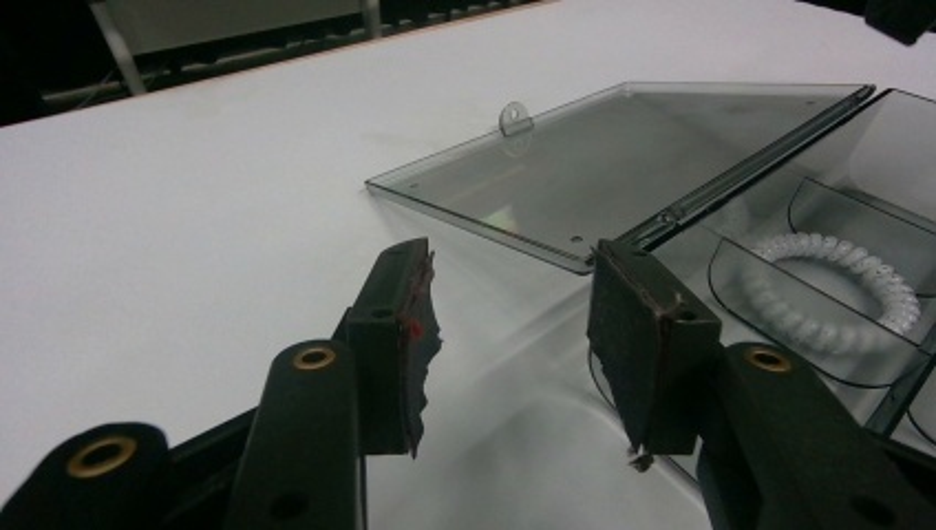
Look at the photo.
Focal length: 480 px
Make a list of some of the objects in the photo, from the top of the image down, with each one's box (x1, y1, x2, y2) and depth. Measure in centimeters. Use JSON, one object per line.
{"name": "clear acrylic box", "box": [369, 84, 936, 455], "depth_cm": 19.2}
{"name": "white spiral hair tie", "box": [744, 234, 921, 351], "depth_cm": 15.3}

